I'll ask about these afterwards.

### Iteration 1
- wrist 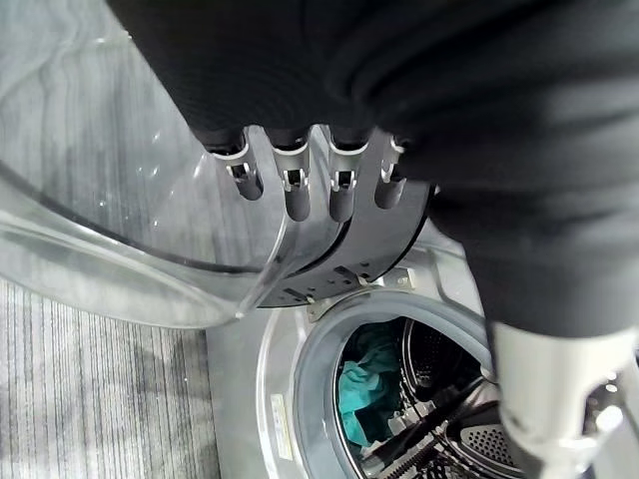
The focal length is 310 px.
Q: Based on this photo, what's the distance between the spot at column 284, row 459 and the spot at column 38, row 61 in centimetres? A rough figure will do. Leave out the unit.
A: 51
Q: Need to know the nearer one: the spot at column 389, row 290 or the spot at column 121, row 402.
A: spot at column 389, row 290
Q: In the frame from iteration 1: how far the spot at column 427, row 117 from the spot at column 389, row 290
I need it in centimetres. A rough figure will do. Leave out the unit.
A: 29

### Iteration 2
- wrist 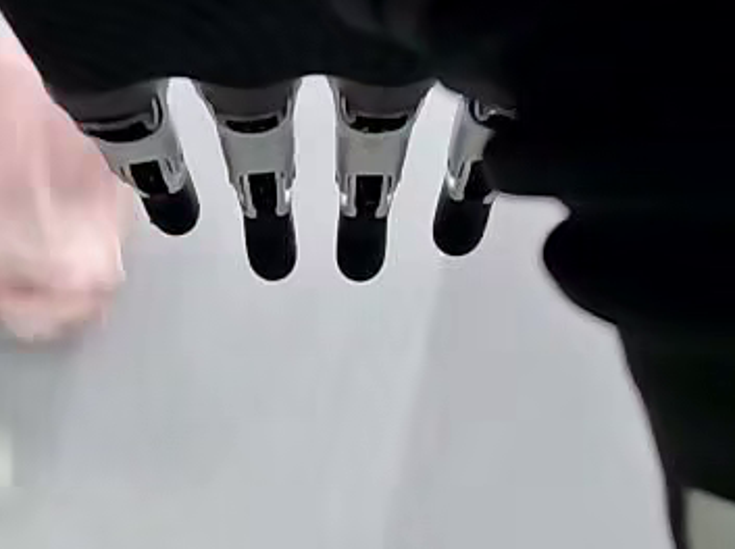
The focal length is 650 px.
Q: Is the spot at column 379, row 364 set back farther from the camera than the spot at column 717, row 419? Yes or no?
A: yes
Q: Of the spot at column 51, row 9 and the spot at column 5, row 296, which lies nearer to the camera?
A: spot at column 51, row 9
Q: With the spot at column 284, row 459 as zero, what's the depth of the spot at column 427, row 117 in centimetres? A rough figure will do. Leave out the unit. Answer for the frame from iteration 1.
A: -39
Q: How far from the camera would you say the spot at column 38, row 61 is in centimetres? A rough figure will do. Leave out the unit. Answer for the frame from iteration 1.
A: 23
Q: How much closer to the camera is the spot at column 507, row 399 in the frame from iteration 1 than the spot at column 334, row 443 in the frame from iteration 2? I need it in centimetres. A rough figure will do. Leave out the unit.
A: 98
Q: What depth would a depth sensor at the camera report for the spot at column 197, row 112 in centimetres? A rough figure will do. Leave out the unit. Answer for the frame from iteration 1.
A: 9
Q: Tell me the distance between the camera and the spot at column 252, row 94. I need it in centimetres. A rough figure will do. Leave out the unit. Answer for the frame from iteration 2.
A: 13
